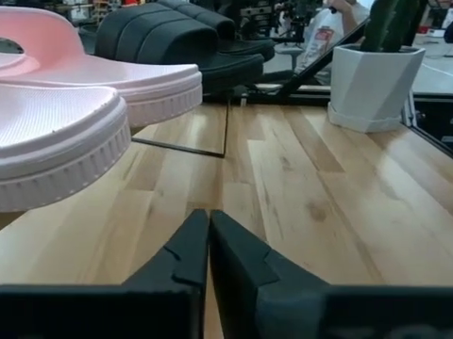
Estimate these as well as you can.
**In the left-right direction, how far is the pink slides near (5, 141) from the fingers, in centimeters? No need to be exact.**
7 cm to the left.

